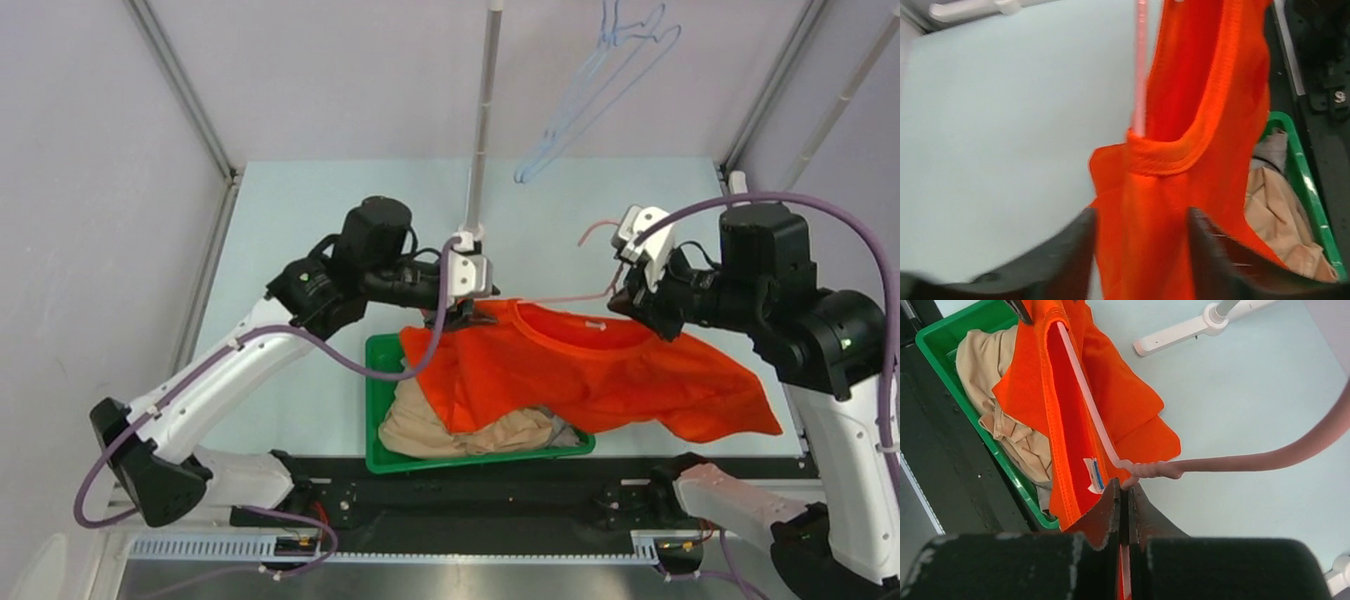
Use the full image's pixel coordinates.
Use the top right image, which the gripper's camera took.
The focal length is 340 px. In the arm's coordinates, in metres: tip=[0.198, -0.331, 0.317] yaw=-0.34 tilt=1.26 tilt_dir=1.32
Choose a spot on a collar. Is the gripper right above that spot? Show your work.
Collar: at (1164, 161)
Going straight down, the gripper lands at: (1140, 216)
Error right in the picture ~ 0.015 m
Error up in the picture ~ 0.018 m
Picture right, in the arm's axes = (cos(yaw), sin(yaw)) = (cos(-0.34), sin(-0.34)) = (0.943, -0.333)
Picture up, in the arm's axes = (-sin(yaw), cos(yaw)) = (0.333, 0.943)
Move = error right * picture right + error up * picture up = 0.015 * (0.943, -0.333) + 0.018 * (0.333, 0.943) = (0.020, 0.012) m
New position = tip + move = (0.198, -0.331) + (0.020, 0.012) = (0.218, -0.319) m
Distance to move = sqrt(0.020**2 + 0.012**2) = 0.023 m
Lined up (within 0.02 m)? 0.023 >= 0.02, so no
